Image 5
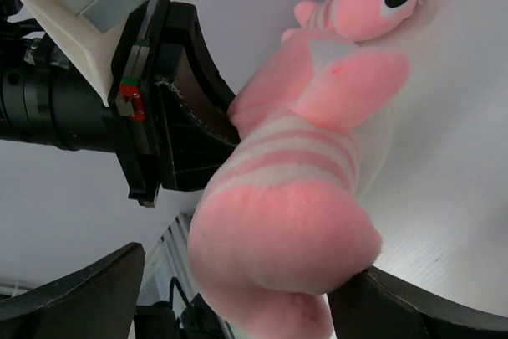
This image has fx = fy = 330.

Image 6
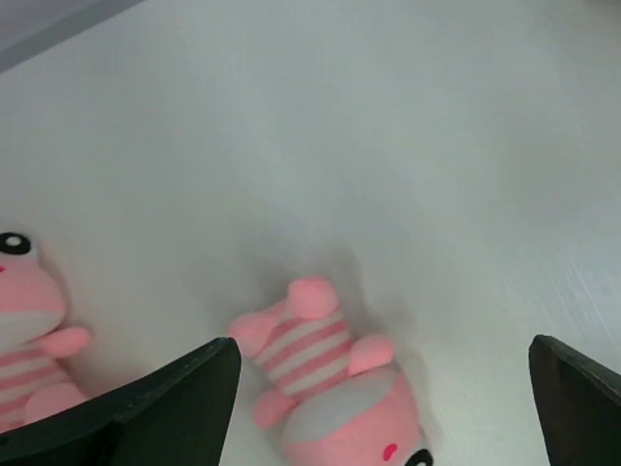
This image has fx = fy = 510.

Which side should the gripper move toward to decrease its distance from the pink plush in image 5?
right
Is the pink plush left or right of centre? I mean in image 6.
left
